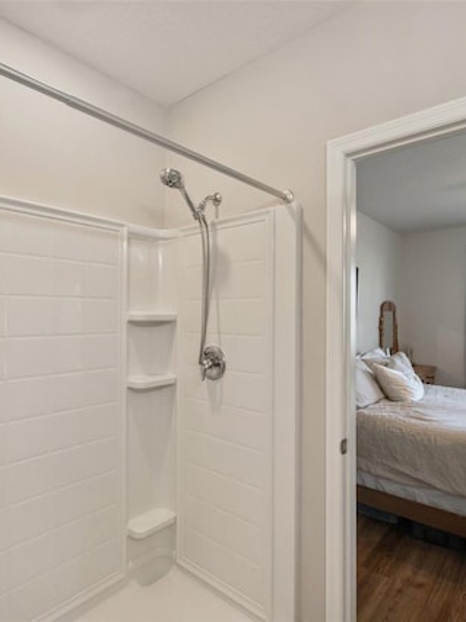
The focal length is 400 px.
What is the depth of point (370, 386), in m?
3.101
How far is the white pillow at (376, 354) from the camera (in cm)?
386.9
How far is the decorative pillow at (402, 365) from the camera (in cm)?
365.4
